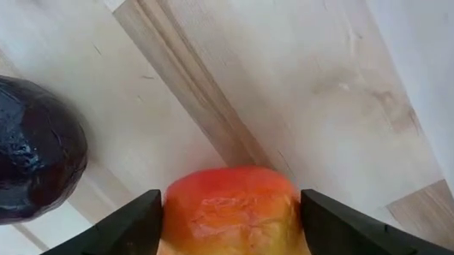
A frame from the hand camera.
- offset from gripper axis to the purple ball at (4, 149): 8.0 cm to the left / 2.3 cm up
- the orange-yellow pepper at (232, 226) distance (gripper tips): 1.6 cm
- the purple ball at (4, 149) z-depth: 9.6 cm
